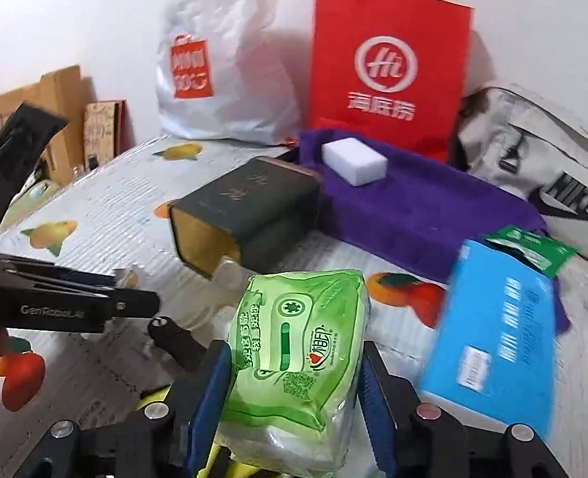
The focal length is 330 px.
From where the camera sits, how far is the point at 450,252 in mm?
266

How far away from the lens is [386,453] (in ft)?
0.21

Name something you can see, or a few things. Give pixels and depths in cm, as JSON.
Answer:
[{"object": "green sachet", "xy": [533, 247], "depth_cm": 28.0}, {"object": "blue tissue box", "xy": [493, 335], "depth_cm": 16.2}, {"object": "purple towel", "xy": [419, 207], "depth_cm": 38.3}, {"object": "green tissue pack", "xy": [302, 361], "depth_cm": 10.8}, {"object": "white sponge block", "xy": [355, 162], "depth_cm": 39.6}]

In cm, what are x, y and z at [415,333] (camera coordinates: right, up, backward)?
(9.7, -7.4, -23.7)

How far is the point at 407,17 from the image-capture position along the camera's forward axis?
35.6 centimetres

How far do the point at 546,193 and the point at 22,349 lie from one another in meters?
0.61

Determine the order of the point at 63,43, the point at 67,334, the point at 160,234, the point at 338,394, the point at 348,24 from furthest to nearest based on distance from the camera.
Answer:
1. the point at 63,43
2. the point at 348,24
3. the point at 160,234
4. the point at 67,334
5. the point at 338,394

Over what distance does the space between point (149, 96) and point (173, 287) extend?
26.29 inches

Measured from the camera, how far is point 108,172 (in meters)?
0.43

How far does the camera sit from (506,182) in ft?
1.27

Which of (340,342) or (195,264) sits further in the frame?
(195,264)

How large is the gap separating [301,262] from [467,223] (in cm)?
22.5

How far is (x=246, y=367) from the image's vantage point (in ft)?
0.36

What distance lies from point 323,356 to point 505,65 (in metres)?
0.59

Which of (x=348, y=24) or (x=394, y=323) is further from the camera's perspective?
(x=348, y=24)

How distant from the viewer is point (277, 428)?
0.09 metres

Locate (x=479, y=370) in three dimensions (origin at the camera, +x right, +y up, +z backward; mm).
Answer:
(100, -69, -145)

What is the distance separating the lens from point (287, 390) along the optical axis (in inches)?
3.93
